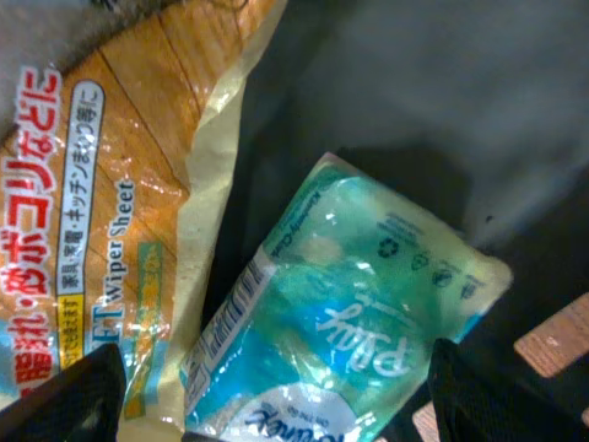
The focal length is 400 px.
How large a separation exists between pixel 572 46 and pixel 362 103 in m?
0.055

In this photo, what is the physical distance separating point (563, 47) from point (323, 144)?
6.6 centimetres

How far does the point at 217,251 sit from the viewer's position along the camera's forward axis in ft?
0.373

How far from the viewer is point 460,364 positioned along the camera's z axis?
0.274ft

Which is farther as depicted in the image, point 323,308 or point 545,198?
point 545,198

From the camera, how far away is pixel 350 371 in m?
0.095

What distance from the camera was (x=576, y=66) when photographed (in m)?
0.105

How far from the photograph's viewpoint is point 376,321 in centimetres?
9.3

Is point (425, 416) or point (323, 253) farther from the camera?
point (425, 416)

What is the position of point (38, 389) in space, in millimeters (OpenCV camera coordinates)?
(-46, 30, 69)

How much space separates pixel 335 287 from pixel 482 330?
0.057 m

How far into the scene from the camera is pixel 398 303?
0.094m

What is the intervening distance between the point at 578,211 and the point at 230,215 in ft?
0.313

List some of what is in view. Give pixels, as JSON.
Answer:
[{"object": "yellow-orange wiper sheet pack", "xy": [96, 184]}, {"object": "teal see-through pouch", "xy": [358, 312]}, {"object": "barcode strip", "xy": [226, 322]}]

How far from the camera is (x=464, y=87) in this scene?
10.4 centimetres

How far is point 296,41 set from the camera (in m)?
0.095

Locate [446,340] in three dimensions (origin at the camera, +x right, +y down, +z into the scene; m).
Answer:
(0.035, 0.028, 0.094)
